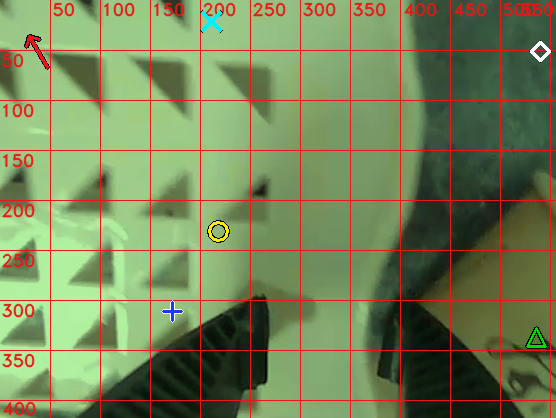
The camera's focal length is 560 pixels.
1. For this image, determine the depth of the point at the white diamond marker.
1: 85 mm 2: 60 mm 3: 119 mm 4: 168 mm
4
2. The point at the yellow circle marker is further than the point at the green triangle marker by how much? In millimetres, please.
22 mm
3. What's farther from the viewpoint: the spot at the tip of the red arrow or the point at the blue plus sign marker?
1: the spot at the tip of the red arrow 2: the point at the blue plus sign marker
2
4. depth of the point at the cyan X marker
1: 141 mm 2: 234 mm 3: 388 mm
1
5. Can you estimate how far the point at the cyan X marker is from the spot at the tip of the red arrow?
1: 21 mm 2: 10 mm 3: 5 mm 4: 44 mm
4
